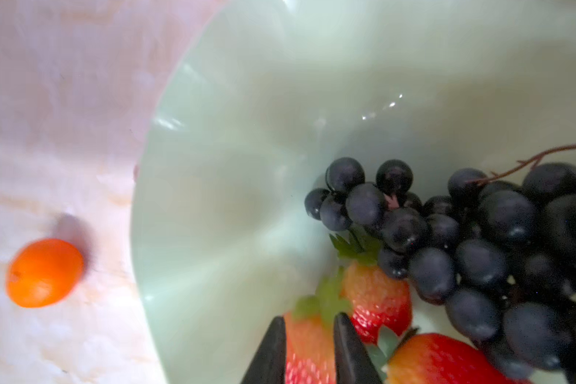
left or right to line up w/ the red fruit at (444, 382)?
Right
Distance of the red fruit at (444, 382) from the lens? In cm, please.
10 cm
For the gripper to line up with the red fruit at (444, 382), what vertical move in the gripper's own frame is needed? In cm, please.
2 cm down
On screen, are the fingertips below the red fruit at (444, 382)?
No
